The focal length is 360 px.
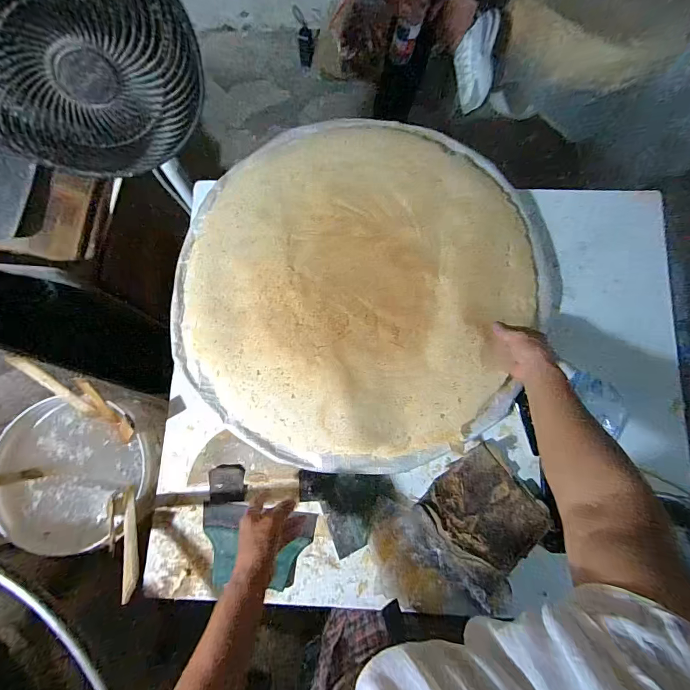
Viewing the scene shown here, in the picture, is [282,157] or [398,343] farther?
[282,157]

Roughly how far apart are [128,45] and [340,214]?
0.371 metres

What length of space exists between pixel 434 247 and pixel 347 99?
4.221ft

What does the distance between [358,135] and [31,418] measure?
2.707ft

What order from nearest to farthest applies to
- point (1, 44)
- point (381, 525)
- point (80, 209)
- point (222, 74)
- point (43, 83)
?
point (1, 44)
point (43, 83)
point (381, 525)
point (80, 209)
point (222, 74)

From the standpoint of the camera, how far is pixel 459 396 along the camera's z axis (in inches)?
24.00

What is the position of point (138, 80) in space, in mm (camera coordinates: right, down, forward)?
(-269, -344, 469)

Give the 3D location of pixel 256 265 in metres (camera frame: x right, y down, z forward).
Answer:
(-0.163, -0.143, 0.655)

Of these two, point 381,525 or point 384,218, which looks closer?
point 381,525

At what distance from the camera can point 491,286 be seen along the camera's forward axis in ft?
2.131

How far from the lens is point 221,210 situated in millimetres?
689

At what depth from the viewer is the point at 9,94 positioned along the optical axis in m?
0.419

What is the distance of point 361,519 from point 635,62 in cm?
175.3

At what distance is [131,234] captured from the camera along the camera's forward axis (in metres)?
1.043

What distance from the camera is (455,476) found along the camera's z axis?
2.076 feet

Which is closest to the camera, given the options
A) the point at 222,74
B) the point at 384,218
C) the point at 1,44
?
the point at 1,44

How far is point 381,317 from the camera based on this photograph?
64.8 cm

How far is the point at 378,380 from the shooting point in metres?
0.622

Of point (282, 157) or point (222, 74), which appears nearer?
point (282, 157)

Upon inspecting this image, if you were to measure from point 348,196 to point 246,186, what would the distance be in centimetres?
19.6

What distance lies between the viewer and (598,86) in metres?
1.241

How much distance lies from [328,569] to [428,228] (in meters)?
0.637

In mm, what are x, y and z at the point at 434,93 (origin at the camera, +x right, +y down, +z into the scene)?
(284, -797, 1166)
